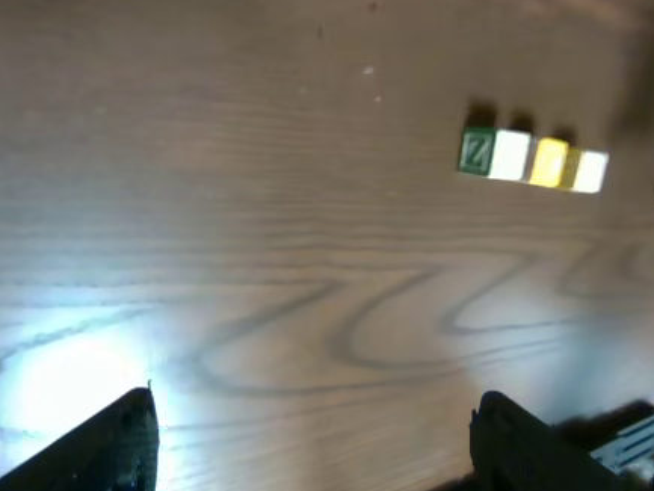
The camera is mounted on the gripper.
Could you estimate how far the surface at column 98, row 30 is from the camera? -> 210 millimetres
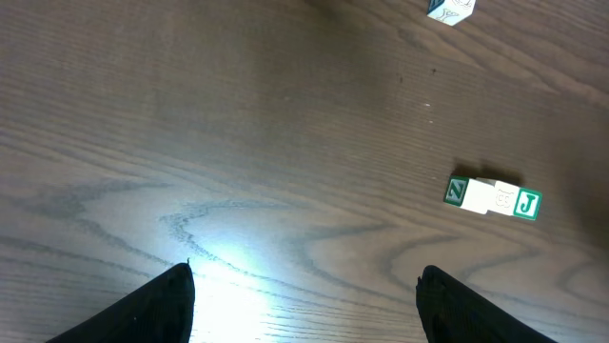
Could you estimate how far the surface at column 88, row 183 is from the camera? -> 263 millimetres
